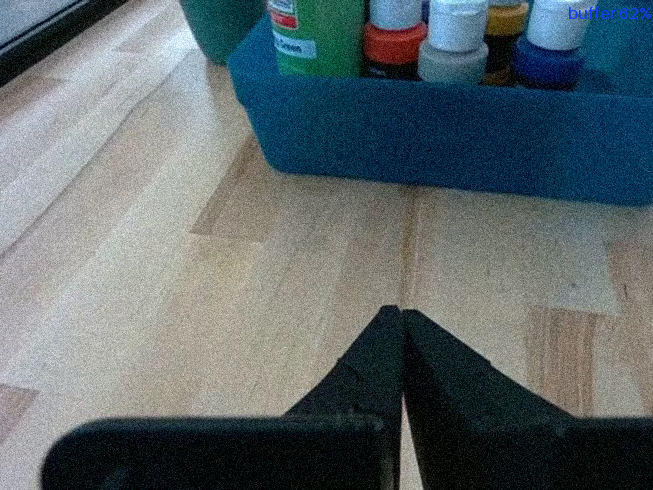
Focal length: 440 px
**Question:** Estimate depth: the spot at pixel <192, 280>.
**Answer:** Approx. 22.6 cm

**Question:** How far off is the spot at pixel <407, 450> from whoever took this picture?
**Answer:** Approx. 16.0 cm

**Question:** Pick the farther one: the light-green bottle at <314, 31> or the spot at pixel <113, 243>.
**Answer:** The spot at pixel <113, 243>

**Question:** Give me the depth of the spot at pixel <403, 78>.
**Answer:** Approx. 23.5 cm

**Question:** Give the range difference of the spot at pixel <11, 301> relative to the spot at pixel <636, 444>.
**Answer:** Approx. 19.4 cm

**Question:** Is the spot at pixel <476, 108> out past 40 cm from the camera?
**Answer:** No

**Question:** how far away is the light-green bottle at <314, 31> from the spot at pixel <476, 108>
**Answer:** Approx. 8.6 cm

